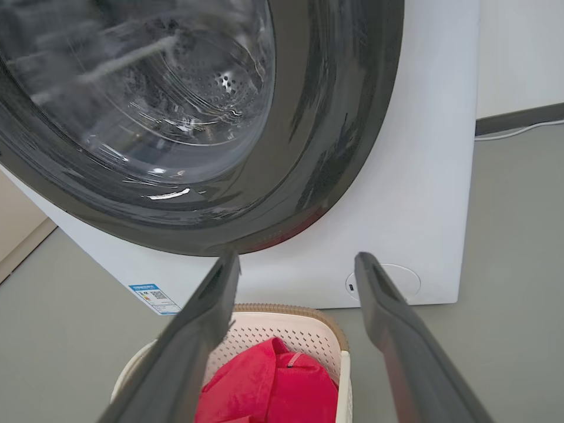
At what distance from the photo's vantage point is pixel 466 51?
20.9 centimetres

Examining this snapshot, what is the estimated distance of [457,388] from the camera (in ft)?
0.18

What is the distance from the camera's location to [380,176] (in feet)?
0.96

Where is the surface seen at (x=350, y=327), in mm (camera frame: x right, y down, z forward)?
(107, 182, 445)

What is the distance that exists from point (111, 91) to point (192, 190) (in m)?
0.14

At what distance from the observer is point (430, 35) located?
0.677 ft

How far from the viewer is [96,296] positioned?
0.73 m

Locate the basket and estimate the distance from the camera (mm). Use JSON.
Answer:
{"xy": [292, 326], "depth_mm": 378}

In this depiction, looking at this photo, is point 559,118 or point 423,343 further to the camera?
point 559,118

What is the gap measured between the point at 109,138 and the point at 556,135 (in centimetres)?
83.4

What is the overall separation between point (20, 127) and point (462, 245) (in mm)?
540

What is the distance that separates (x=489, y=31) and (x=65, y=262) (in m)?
1.25

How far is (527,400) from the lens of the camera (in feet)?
1.02

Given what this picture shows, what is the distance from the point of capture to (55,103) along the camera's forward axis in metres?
0.33

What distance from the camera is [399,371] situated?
0.210 feet

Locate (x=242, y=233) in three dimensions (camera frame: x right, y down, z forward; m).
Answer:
(-0.046, 0.026, 0.337)

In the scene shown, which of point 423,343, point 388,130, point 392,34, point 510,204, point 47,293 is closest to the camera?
point 423,343

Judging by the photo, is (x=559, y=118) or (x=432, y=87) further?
(x=559, y=118)
